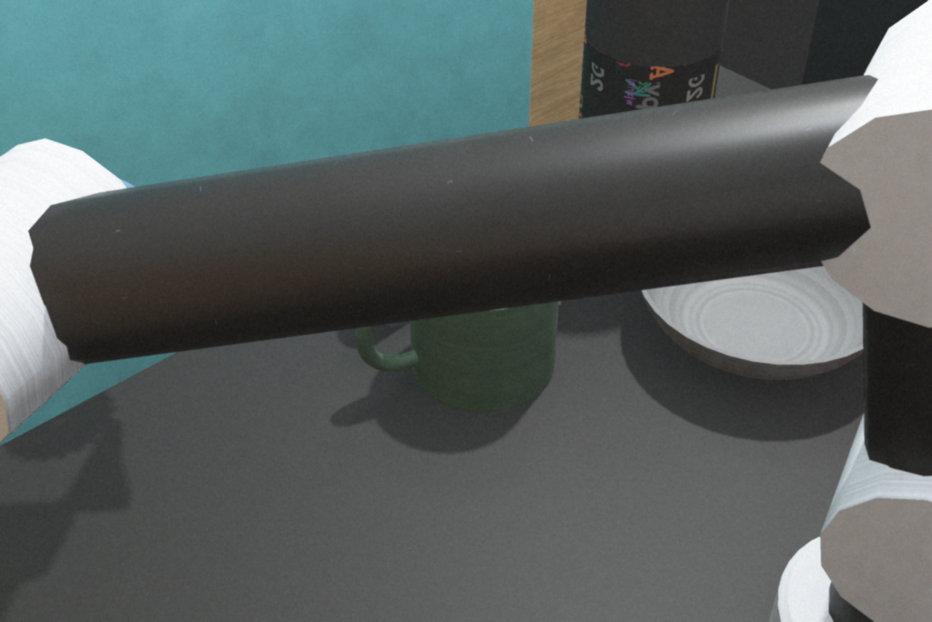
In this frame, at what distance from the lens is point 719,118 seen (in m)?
0.401

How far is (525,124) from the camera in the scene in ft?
4.212

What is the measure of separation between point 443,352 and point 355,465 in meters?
0.083

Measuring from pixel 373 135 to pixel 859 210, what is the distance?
0.784 meters

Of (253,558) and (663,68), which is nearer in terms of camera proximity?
(253,558)

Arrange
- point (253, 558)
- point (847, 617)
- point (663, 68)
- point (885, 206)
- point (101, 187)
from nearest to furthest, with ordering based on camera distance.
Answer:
point (885, 206) → point (101, 187) → point (847, 617) → point (253, 558) → point (663, 68)

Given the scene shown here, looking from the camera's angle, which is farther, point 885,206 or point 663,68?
point 663,68

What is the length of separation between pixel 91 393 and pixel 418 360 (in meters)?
0.454

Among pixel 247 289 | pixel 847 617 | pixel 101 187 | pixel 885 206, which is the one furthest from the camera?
pixel 847 617

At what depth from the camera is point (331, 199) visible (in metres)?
0.412

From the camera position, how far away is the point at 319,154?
1.095m

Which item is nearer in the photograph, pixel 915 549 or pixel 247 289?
pixel 247 289

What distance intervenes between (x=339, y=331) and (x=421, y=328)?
95 millimetres

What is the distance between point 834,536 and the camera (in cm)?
48.8

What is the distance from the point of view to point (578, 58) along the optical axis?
83.89 inches

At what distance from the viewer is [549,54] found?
6.788 ft

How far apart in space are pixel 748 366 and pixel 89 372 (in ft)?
1.992

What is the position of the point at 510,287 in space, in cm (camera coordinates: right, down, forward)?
(1.5, -0.8, 41.4)

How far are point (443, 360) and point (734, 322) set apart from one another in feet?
0.668

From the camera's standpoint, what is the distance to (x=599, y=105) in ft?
2.476

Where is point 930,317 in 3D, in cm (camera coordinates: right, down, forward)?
(15.9, 0.2, 40.4)

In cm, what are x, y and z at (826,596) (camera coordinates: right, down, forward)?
(17.5, 13.8, 57.1)

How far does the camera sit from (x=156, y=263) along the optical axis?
0.418m
